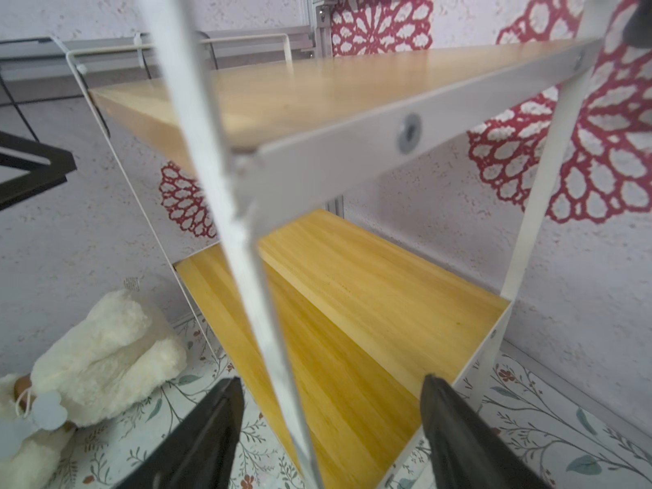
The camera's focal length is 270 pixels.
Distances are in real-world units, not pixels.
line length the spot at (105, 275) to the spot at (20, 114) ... 23.0 centimetres.
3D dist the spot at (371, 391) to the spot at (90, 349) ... 32.9 centimetres.
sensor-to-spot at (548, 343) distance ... 35.8 centimetres.
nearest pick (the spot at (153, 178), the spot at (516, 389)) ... The spot at (516, 389).
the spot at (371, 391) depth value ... 18.6 centimetres.
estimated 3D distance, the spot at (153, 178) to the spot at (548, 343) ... 61.1 centimetres.
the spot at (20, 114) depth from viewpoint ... 30.9 centimetres.
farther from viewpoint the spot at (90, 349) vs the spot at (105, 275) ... The spot at (105, 275).
